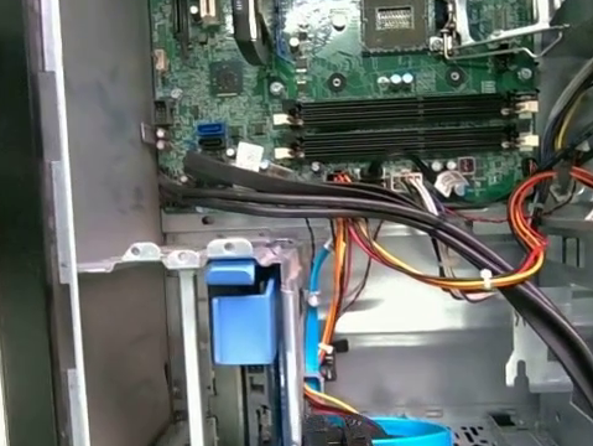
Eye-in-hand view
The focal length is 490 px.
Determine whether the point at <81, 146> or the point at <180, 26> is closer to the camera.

The point at <81, 146>

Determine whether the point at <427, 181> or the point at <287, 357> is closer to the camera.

The point at <287, 357>

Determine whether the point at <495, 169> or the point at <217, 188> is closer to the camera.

The point at <217, 188>

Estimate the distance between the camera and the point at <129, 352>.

277 mm

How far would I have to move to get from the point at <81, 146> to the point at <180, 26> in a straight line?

123 mm

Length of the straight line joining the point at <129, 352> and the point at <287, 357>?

126 mm

